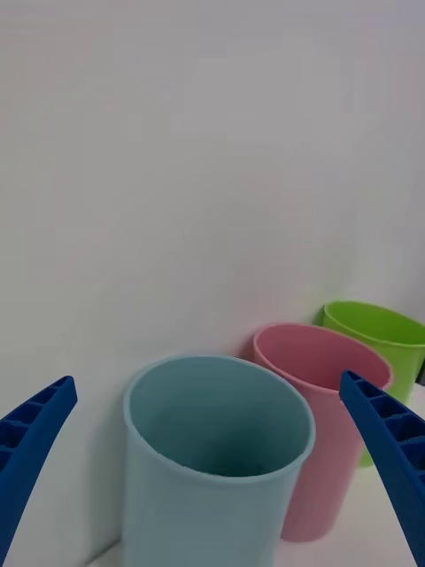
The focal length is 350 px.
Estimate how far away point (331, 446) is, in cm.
37.6
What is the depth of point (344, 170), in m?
0.51
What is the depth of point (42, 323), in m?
0.27
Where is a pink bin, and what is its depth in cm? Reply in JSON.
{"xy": [316, 363], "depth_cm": 50.6}
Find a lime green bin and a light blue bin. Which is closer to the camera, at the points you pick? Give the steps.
Lime green bin: at (380, 328), depth: about 62.9 cm
Light blue bin: at (207, 462), depth: about 40.4 cm
Comparison: 40.4 < 62.9
Closer to the camera: light blue bin
